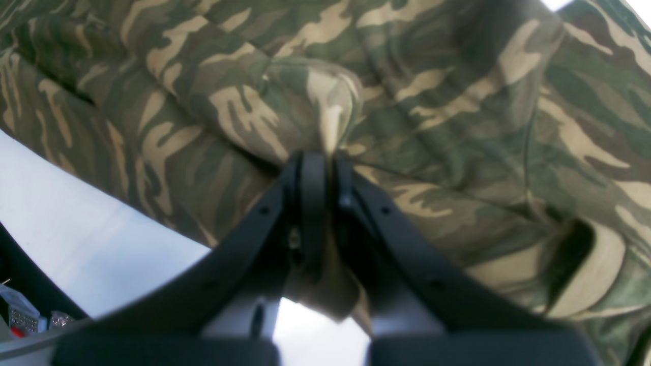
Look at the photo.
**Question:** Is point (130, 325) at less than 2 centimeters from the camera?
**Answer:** no

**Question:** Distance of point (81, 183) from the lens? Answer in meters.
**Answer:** Roughly 0.242 meters from the viewpoint.

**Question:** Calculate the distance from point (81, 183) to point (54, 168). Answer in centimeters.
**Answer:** It's about 3.6 centimeters.

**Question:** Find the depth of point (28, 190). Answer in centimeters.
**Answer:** The depth is 25.3 centimeters.

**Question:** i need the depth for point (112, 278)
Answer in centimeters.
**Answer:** It's about 22.7 centimeters away.

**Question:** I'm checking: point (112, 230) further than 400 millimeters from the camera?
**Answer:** no

